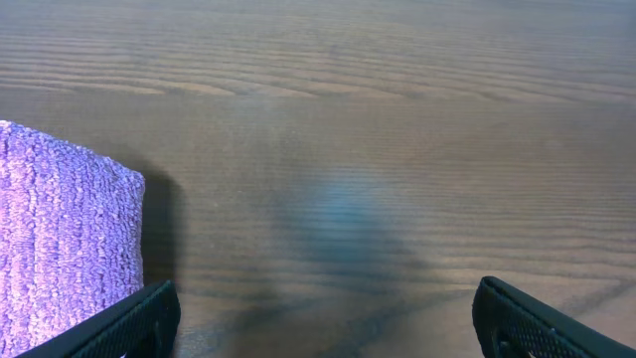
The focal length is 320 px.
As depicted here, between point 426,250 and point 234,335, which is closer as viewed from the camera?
point 234,335

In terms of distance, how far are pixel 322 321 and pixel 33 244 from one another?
14.2 cm

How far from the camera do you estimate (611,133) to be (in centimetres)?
30.3

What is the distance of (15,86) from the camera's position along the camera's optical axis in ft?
0.905

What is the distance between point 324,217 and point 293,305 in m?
0.063

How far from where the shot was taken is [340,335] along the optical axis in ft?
0.601

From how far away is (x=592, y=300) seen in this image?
0.206m

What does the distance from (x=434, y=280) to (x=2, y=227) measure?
0.219 metres

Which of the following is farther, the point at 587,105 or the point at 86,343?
the point at 587,105

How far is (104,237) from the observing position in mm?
143

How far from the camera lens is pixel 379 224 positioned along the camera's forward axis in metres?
0.227

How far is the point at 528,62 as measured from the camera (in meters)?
0.363

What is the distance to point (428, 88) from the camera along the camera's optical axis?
0.320 meters

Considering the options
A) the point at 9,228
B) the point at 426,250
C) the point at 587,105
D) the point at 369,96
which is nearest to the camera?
the point at 9,228

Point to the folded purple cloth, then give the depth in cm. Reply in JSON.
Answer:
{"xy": [60, 239], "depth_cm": 13.3}

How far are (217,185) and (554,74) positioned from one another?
37.4 centimetres

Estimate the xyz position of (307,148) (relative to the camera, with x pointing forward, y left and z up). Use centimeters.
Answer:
(26.1, 1.1, 2.5)

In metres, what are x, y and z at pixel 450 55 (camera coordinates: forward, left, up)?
(0.357, -0.145, 0.139)
